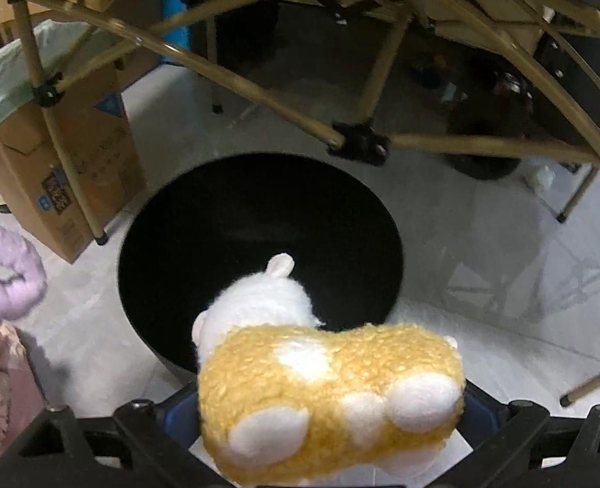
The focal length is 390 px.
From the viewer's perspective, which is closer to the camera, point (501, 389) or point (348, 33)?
point (501, 389)

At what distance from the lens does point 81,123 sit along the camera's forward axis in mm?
502

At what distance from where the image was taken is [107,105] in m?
0.541

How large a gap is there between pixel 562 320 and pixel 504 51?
1.840 ft

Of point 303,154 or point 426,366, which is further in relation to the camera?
point 303,154

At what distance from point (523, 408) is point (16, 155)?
58.4cm

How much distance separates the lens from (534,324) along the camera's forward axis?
55.5 cm

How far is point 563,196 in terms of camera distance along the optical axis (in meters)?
0.767

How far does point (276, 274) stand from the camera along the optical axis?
0.582 feet

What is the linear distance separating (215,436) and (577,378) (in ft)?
2.116

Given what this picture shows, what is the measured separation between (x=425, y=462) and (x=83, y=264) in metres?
0.652

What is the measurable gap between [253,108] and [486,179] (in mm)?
555

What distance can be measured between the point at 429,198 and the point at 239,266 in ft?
1.413

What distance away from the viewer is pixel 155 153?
781 millimetres

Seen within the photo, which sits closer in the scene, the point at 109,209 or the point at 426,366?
the point at 426,366

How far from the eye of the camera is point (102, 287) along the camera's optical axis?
576mm

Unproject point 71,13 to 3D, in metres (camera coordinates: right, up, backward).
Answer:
(-0.222, 0.227, -0.273)

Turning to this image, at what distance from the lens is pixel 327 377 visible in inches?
4.14

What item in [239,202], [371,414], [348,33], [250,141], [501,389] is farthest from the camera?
[348,33]

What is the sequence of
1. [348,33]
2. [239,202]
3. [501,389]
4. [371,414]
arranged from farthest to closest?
[348,33] → [501,389] → [239,202] → [371,414]

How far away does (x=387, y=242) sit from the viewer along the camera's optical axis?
1.011ft

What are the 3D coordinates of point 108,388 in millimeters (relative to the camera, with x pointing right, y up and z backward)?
(-278, -195, -474)

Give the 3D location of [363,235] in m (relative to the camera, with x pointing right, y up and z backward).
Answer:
(0.057, 0.008, -0.348)
